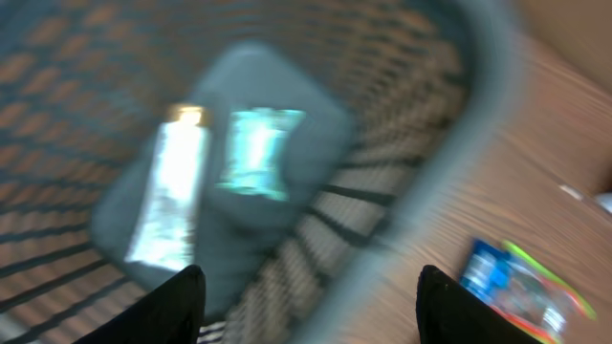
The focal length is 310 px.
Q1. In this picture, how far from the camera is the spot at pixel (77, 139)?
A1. 31.2 cm

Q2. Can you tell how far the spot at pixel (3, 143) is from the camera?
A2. 25.1 cm

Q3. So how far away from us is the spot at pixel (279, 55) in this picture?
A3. 44.1 cm

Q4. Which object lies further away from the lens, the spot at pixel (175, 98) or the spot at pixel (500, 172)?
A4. the spot at pixel (500, 172)

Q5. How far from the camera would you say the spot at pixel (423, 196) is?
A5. 18.4 cm

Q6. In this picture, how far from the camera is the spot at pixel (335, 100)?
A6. 43.7 cm

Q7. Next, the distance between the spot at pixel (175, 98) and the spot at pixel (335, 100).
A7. 21.4 cm

